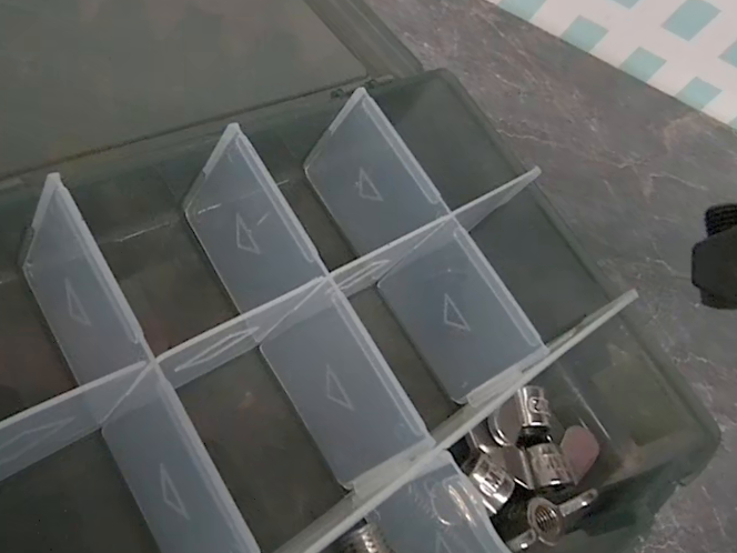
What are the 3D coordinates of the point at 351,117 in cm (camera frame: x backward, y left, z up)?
(-32.3, 1.0, 6.5)

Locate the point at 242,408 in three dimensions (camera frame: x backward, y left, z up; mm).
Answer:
(-280, 49, -46)

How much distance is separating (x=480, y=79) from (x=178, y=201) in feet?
0.839

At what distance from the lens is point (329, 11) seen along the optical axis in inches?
16.21

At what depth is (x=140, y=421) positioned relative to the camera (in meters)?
0.216

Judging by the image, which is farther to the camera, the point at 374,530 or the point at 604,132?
the point at 604,132

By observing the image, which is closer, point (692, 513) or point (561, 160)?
point (692, 513)

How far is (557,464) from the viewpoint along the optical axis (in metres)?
0.327

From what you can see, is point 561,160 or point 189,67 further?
point 561,160

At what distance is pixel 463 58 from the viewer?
1.591ft

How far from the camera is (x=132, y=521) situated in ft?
0.772

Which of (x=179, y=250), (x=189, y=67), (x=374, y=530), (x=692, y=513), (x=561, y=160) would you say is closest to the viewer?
(x=374, y=530)

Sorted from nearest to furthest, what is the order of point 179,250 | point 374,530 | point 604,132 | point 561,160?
point 374,530
point 179,250
point 561,160
point 604,132

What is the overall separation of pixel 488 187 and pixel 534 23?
28.1 centimetres

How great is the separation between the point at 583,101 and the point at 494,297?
0.913 feet

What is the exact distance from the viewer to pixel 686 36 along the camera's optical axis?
630 mm

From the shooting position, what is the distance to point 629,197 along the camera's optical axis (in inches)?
20.02

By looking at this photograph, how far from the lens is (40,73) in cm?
29.7

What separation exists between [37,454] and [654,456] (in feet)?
0.853

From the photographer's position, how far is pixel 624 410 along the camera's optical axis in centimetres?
37.1

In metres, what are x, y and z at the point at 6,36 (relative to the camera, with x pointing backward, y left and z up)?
(-0.296, 0.158, 0.098)

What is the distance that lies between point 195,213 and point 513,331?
0.132m

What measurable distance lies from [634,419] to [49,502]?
26.1 cm
